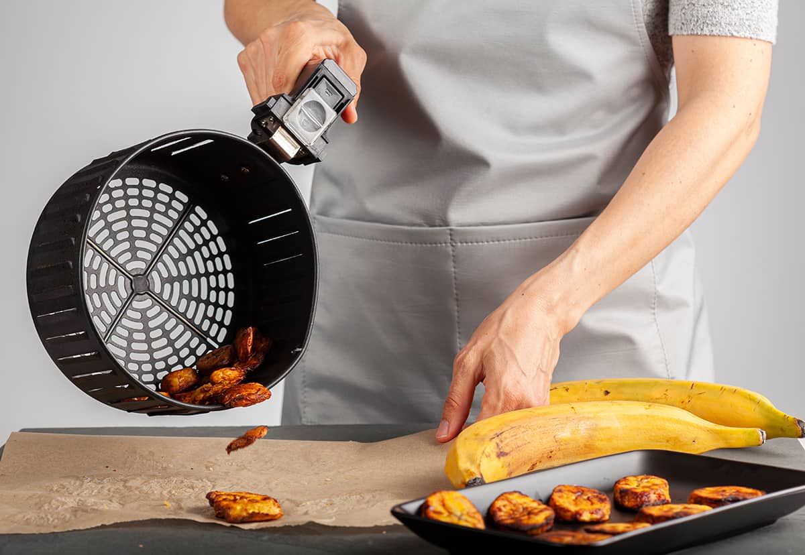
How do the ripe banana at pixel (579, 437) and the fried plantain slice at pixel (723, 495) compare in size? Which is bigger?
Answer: ripe banana
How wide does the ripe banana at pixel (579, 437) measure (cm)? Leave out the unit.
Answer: 4.4
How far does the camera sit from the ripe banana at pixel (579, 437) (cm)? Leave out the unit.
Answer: 105.6
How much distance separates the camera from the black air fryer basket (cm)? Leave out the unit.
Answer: 118.9
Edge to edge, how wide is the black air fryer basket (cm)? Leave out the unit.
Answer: 23.3
